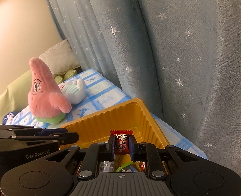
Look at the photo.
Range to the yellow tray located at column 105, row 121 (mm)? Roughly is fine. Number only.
291
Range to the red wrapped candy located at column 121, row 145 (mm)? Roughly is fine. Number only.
126
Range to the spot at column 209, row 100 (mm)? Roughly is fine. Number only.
186
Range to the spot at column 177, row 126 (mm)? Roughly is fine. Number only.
408
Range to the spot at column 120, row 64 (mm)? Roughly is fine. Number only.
322
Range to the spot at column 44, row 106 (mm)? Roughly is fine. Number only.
341
